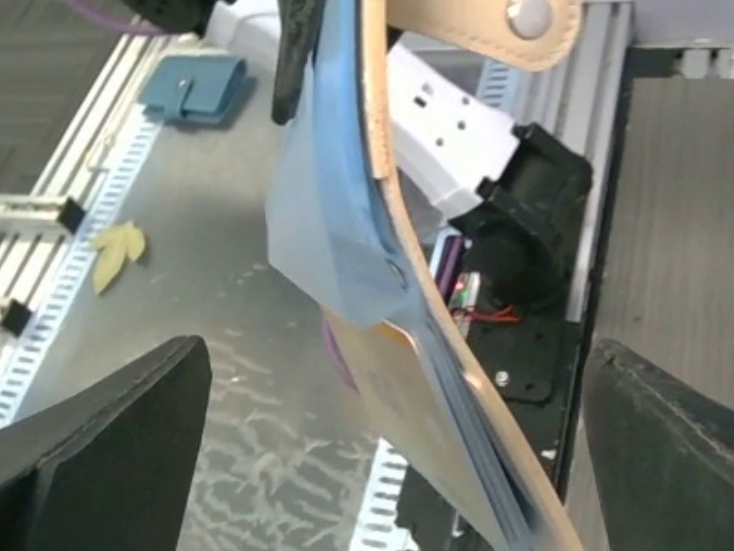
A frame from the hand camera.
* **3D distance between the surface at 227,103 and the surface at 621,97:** 15.5 inches.
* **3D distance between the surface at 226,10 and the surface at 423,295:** 13.6 inches.
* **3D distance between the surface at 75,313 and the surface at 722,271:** 21.9 inches.
